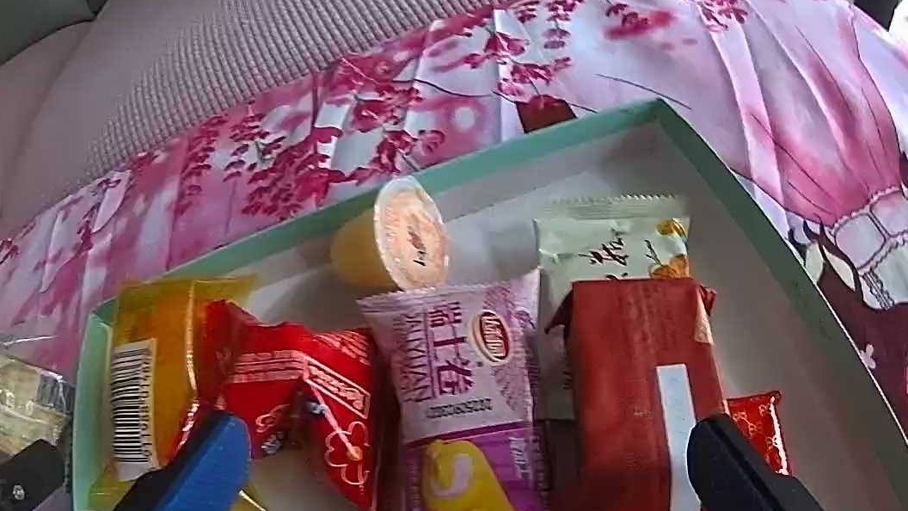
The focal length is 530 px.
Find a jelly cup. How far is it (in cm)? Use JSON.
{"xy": [395, 243], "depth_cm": 19.5}
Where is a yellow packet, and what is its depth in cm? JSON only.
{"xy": [155, 376], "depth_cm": 16.0}
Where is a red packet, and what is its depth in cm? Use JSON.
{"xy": [309, 410], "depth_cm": 15.0}
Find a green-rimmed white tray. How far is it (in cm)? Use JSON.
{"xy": [729, 177], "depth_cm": 19.2}
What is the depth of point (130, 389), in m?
0.157
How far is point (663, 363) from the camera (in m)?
0.136
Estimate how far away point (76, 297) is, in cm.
26.0
